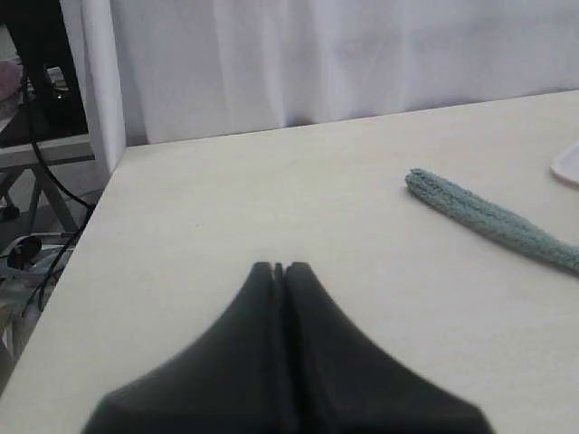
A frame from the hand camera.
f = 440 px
In this image, the depth of the point at 506,99 is roughly 63.1 cm.
In this image, the depth of the point at 410,191 is roughly 47.1 cm.
In this image, the depth of the point at 211,201 is roughly 50.3 cm.
In this image, the depth of the point at 31,260 is roughly 78.5 cm.
In this image, the depth of the point at 81,391 is roughly 31.6 cm.
In this image, the depth of the point at 476,94 is roughly 63.5 cm.
Relative to the camera, the point at 543,27 sits at a depth of 58.9 cm.
